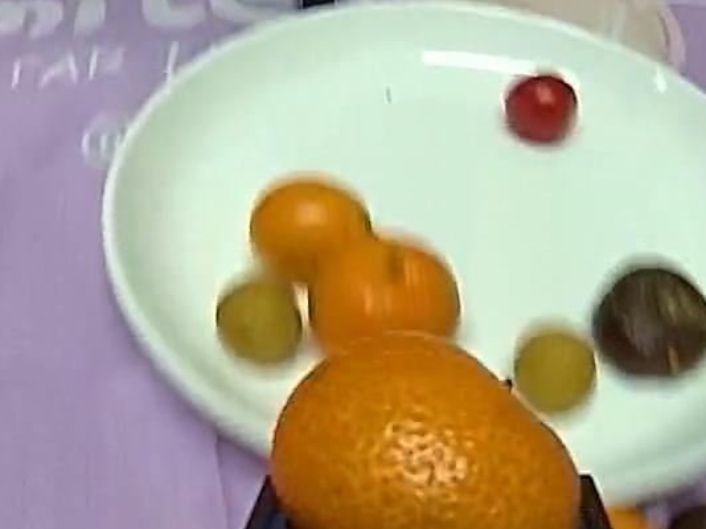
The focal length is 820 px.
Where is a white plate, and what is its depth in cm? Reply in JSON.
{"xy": [557, 188], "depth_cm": 32.7}
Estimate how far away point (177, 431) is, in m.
0.238
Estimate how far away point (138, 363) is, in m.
0.253
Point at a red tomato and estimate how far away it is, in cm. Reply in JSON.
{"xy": [542, 109], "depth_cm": 33.1}
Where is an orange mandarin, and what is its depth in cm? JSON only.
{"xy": [425, 488], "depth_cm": 9.2}
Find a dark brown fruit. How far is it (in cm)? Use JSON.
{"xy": [653, 320], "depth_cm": 25.2}
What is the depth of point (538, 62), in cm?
36.6
